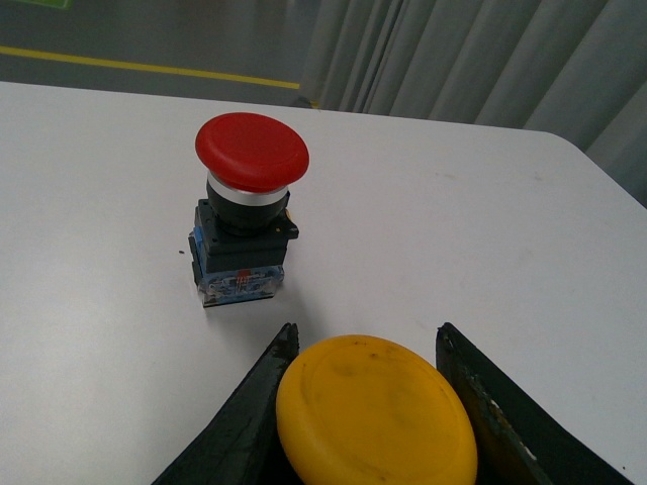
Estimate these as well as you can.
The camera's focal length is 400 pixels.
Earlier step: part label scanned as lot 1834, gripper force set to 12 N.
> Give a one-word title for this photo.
Buttons
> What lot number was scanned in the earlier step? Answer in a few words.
Lot 1834
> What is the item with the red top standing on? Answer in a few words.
A white table
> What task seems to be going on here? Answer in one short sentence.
A gripper seems to be picking up or placing a push button on a table.
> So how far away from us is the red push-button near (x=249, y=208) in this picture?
13.4 centimetres
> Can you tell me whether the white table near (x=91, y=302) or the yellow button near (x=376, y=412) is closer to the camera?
the yellow button
